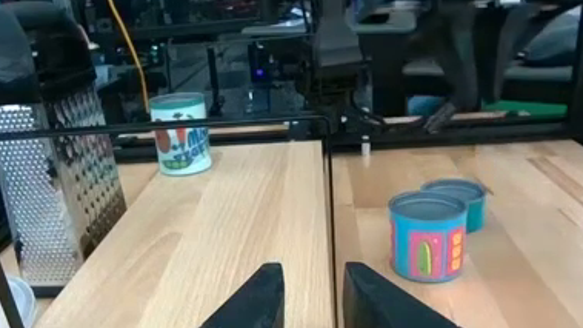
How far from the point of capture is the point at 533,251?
0.457m

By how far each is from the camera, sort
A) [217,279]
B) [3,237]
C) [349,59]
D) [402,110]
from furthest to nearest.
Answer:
[402,110], [349,59], [3,237], [217,279]

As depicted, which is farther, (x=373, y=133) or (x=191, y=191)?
(x=373, y=133)

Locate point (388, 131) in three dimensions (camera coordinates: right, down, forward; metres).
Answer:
(0.146, -0.048, 0.772)

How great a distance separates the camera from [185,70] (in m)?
3.535

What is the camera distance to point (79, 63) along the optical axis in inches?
17.40

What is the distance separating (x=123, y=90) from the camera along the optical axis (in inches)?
92.58

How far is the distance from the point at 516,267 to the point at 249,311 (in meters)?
0.416

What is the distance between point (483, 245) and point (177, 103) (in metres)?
0.364

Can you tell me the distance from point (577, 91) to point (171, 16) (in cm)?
313.2

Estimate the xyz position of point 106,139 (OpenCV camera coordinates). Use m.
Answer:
(-0.184, -0.024, 0.488)

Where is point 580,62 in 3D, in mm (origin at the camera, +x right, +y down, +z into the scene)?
(405, -142, 730)

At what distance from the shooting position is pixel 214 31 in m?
3.533

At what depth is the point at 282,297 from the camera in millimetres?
87

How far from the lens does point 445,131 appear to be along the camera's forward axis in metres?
0.770

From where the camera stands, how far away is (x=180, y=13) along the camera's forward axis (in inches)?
136.80

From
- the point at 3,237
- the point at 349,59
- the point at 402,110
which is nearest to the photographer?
the point at 3,237

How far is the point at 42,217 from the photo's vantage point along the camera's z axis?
409mm

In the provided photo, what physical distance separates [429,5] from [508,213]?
24.8 centimetres

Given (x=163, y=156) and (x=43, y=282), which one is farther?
(x=163, y=156)

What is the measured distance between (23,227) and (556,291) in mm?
443

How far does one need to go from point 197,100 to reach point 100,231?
0.201 meters

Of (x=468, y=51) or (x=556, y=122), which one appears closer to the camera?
(x=468, y=51)
